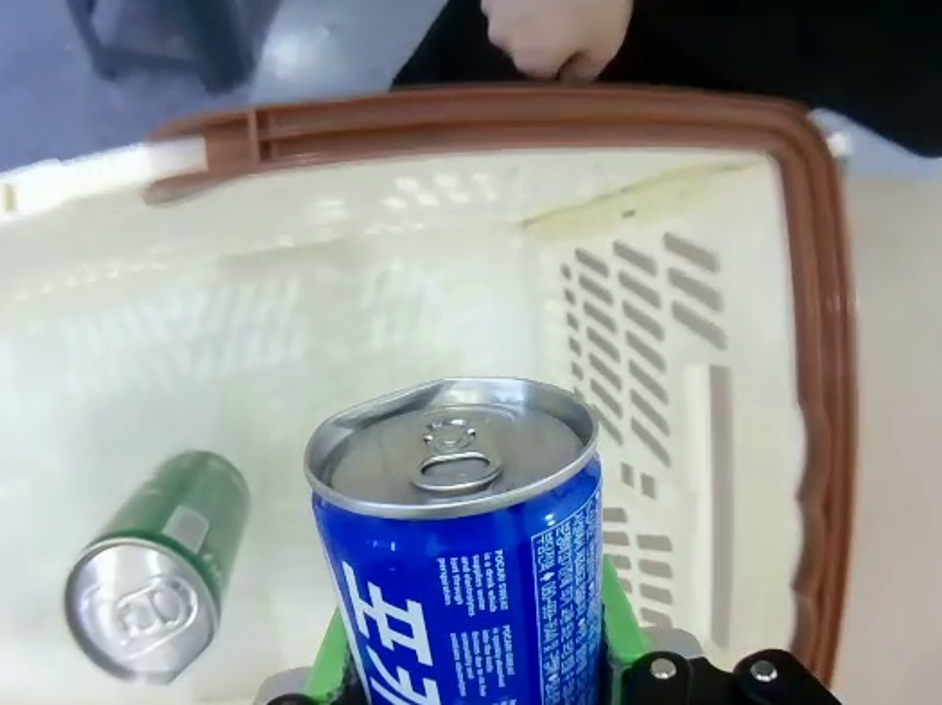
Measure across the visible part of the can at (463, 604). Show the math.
Actual span ≈ 4.5 cm
Opposite edges: (348, 628), (602, 576)
Apparent span = √((602 - 348)² + (628 - 576)²) = 259 px
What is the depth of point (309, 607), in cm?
33.4
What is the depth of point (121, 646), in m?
0.187
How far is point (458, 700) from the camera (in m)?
0.102
